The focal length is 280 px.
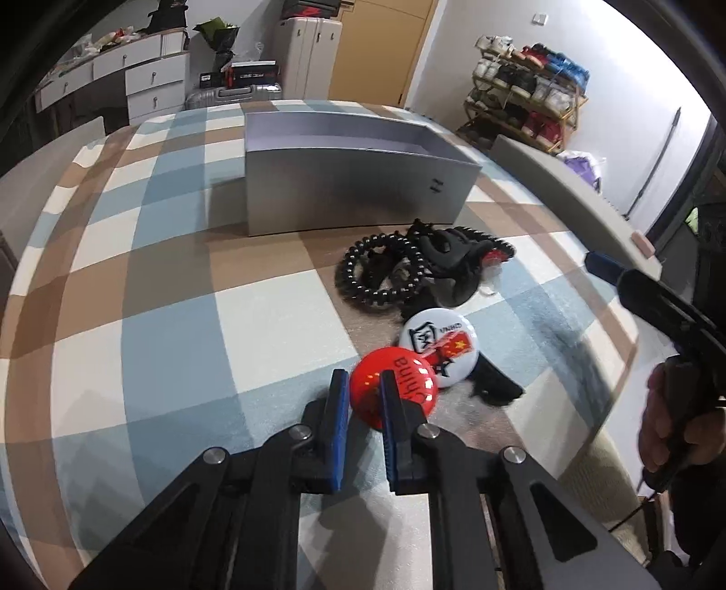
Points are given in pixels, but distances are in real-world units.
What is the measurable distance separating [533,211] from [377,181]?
0.299 m

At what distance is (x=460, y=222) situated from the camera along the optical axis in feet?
0.833

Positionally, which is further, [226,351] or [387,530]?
[226,351]

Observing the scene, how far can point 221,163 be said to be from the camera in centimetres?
23.7

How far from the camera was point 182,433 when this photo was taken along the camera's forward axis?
99 millimetres

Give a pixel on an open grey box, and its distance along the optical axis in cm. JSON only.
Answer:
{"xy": [354, 200], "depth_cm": 18.7}

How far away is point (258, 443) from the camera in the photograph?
0.107 metres

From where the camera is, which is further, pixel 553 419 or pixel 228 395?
pixel 553 419

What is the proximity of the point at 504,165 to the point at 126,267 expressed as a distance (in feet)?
1.996

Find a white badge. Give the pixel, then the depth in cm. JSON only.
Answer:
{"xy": [438, 347], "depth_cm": 14.1}

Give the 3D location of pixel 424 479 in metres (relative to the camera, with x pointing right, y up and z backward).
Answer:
(0.017, -0.047, -0.066)

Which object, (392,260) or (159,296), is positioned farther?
(392,260)

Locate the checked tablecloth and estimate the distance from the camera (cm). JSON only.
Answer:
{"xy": [159, 318], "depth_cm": 12.8}

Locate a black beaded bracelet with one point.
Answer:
(363,277)

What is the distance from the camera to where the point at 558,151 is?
1.026 metres

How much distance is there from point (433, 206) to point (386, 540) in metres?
0.232

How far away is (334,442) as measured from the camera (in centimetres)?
7.7

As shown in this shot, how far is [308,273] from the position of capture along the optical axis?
171 millimetres

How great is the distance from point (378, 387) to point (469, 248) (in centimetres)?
9.8

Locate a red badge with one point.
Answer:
[399, 386]

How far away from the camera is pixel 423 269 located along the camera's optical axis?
16.4cm

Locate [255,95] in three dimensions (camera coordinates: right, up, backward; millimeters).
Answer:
(-512, 1012, -956)
